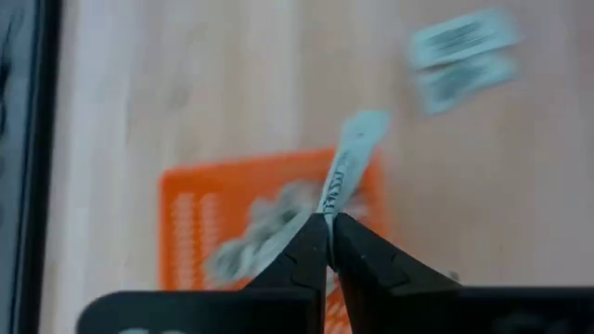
Up or down in the image to point at the paper at (x=477, y=32)?
Answer:
up
How far must the jaws travel forward to reach the level of the paper at (x=477, y=32)?
Answer:
12.6 centimeters
Give the horizontal offset in the image from the fingertips to the paper at (x=477, y=32).
Answer:
11.0 centimeters to the right
